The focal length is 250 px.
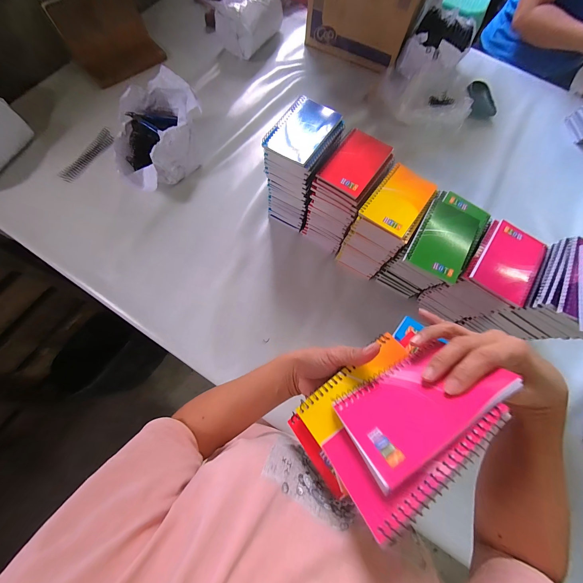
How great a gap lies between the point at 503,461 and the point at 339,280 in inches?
14.63

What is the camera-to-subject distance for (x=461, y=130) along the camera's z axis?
70.1 centimetres

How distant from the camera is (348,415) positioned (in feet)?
0.766

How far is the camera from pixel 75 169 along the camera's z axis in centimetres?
59.5

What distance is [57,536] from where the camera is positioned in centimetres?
15.4

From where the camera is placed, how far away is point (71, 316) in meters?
1.047

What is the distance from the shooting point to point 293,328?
531mm

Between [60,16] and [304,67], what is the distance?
60.0 cm

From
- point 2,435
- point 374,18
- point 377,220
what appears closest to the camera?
point 377,220

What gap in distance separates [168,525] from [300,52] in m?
1.082

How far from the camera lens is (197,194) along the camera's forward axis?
0.606m

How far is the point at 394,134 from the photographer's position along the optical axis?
27.36 inches

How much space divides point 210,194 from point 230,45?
0.466 metres

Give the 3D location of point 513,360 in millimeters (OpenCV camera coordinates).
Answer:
(187, 58, 214)

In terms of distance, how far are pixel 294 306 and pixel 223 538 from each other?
15.78 inches

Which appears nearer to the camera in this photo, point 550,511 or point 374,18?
point 550,511

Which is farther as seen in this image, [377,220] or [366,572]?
[377,220]

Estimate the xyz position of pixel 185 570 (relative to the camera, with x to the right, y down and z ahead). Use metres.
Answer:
(-0.063, 0.166, 0.151)

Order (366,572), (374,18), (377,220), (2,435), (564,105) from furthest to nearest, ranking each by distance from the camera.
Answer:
1. (2,435)
2. (564,105)
3. (374,18)
4. (377,220)
5. (366,572)

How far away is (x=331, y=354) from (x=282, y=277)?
308mm

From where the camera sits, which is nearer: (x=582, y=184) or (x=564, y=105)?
(x=582, y=184)

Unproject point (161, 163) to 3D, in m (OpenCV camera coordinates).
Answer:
(-0.283, -0.278, 0.551)

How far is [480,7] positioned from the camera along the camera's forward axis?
1.204 m
